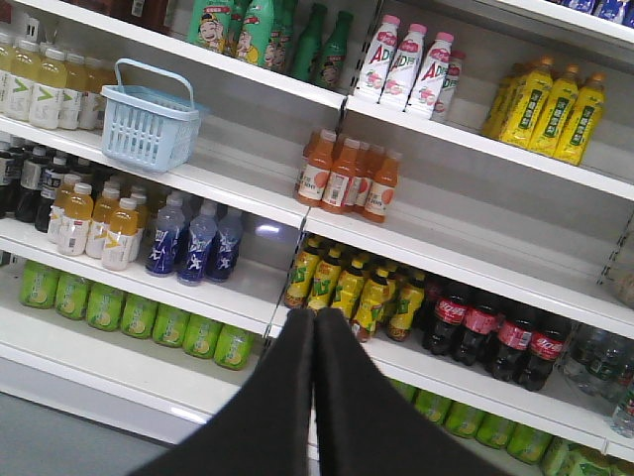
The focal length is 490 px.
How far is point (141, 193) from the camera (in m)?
1.326
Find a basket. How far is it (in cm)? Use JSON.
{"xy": [151, 126], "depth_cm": 108.0}
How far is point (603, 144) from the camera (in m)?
1.354
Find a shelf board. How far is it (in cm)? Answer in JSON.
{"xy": [243, 301], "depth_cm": 130.4}
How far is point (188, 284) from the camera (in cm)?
129.5
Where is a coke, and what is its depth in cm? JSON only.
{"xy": [452, 306], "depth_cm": 131.7}
